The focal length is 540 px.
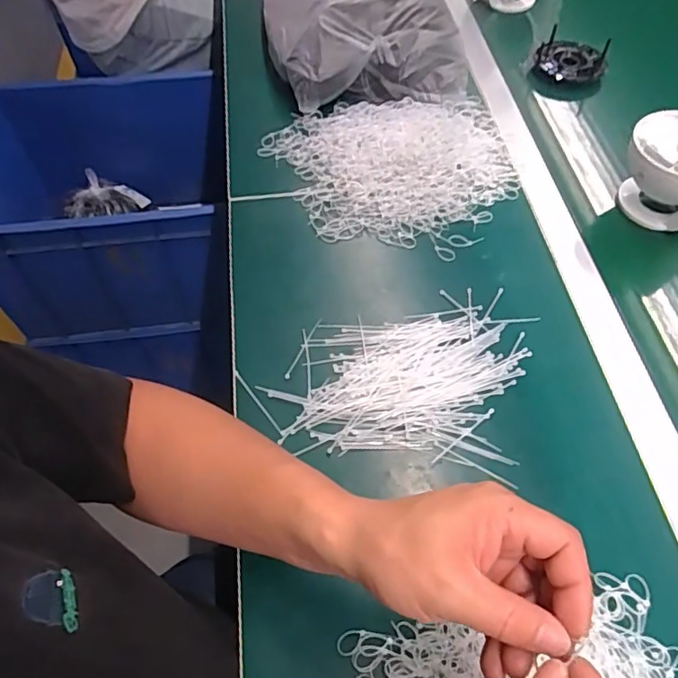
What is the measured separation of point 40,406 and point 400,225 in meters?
0.437

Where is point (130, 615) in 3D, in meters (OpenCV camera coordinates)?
(-0.111, 0.148, 0.273)

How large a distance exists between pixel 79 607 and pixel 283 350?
12.19 inches

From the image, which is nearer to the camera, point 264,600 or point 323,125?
point 264,600

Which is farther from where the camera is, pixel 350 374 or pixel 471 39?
pixel 471 39

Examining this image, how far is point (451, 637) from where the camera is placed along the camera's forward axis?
35.4cm

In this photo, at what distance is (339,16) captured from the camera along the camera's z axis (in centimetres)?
76.1

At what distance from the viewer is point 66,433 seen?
299 mm

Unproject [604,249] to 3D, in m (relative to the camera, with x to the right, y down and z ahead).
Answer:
(0.325, -0.104, 0.671)

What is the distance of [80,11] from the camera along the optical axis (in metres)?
1.183

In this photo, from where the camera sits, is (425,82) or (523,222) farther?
(425,82)

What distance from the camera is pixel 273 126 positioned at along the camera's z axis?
0.741 meters

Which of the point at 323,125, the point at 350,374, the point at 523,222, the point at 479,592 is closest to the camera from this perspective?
the point at 479,592

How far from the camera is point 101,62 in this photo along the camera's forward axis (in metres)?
1.275

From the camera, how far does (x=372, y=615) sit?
373 mm

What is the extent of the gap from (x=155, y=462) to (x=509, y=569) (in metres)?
0.232

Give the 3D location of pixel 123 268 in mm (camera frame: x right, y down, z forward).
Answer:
(-375, -114, 983)

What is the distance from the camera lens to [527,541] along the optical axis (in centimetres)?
25.1

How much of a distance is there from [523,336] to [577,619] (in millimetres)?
323

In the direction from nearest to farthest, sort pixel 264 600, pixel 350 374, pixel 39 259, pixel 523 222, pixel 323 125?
pixel 264 600, pixel 350 374, pixel 523 222, pixel 323 125, pixel 39 259

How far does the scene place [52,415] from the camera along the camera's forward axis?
0.292 metres

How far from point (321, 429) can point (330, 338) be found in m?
0.101

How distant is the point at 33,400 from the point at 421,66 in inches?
25.78
